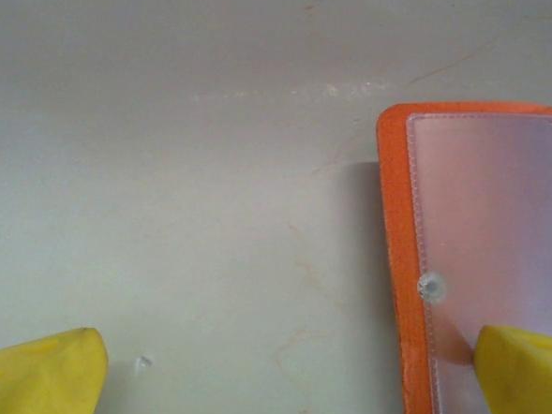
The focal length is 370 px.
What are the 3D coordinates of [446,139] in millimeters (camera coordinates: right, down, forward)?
(49, -20, 105)

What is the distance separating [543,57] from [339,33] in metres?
0.073

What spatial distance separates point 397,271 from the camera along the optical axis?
0.097m

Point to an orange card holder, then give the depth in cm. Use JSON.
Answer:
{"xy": [395, 267], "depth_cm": 9.7}

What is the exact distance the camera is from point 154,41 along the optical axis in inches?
5.07

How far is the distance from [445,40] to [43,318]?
16.2 cm

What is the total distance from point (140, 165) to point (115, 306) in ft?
0.148

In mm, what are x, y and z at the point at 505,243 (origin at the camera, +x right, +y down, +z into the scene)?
(67, 11, 105)

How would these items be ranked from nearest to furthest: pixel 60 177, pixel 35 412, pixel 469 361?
pixel 35 412
pixel 469 361
pixel 60 177

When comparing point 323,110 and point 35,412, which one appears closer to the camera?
point 35,412

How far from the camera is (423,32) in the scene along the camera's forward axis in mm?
130

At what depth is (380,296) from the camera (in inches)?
4.50

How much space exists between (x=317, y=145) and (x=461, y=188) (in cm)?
4.6

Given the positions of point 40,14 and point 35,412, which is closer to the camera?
point 35,412

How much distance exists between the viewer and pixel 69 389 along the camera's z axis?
0.081m

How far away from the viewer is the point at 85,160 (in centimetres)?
12.1

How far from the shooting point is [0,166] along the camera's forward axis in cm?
12.1

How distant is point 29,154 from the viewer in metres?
0.121
